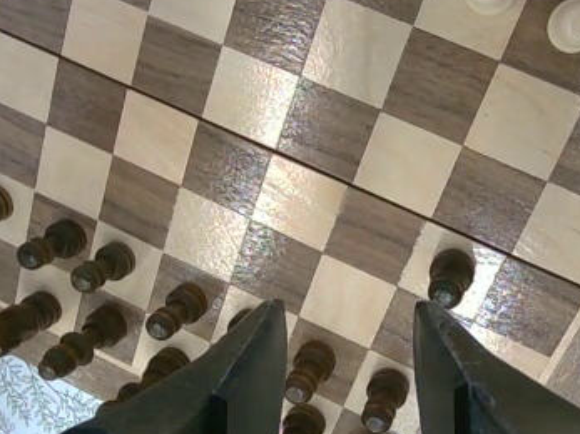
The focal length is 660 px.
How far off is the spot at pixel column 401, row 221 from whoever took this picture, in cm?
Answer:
It's about 23.3 centimetres away.
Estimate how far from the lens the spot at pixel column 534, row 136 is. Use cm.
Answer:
Depth: 21.0 centimetres.
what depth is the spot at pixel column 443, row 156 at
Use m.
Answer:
Maybe 0.222 metres.
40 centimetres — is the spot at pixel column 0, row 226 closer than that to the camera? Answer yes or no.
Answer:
Yes.
